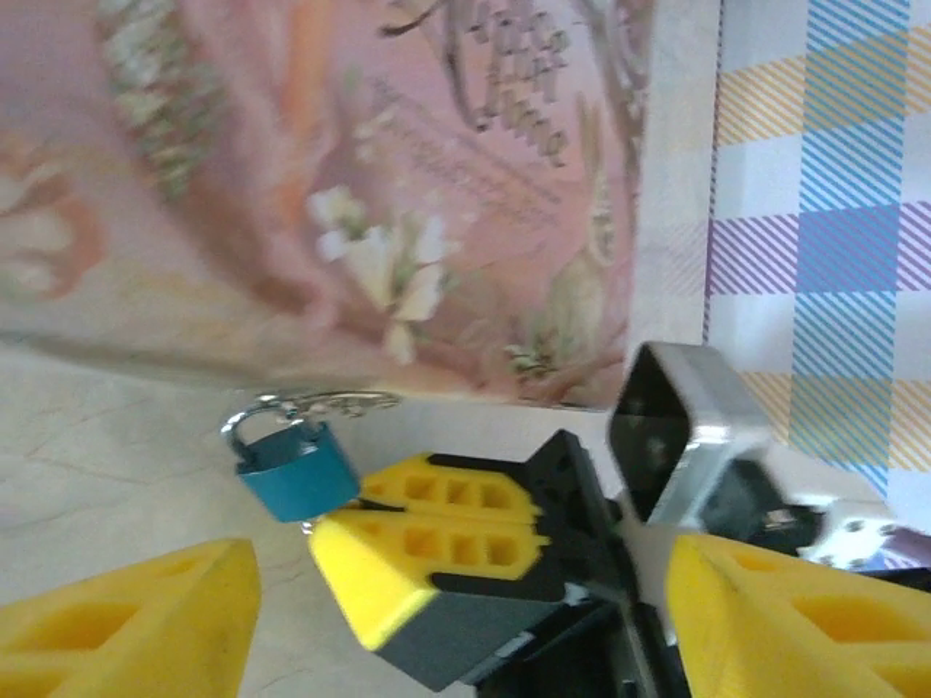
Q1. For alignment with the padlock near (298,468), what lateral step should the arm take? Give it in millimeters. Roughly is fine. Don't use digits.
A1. Forty millimetres to the left.

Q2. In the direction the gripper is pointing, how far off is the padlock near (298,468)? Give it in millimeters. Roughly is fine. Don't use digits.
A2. Forty-six millimetres.

